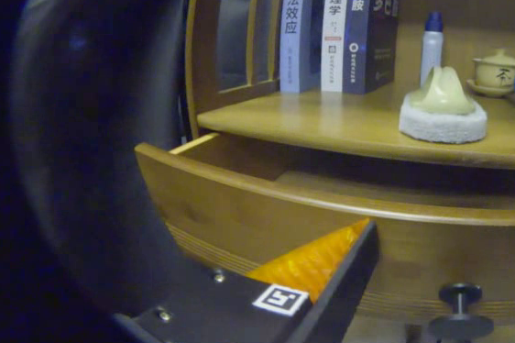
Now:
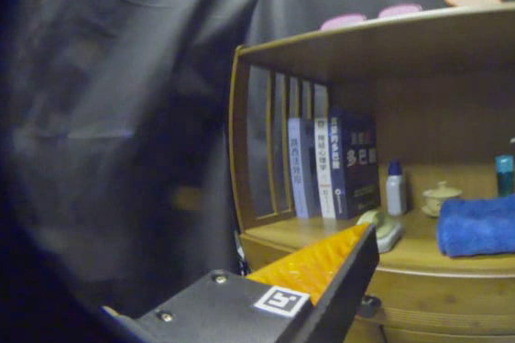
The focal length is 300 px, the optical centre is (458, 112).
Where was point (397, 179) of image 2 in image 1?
[437, 36]
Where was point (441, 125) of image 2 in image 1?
out of view
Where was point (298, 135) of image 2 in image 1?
out of view
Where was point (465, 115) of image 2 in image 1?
out of view
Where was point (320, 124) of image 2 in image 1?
out of view
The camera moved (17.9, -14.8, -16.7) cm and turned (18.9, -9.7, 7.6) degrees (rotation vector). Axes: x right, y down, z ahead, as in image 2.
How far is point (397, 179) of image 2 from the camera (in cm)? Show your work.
Same point in image 1: (437, 36)
Lens distortion: too large to triangulate
Estimated depth ≈ 64.4 cm
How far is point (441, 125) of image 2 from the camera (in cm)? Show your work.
Same point in image 1: out of view, so can't triangulate
Estimated depth ≈ 75.0 cm
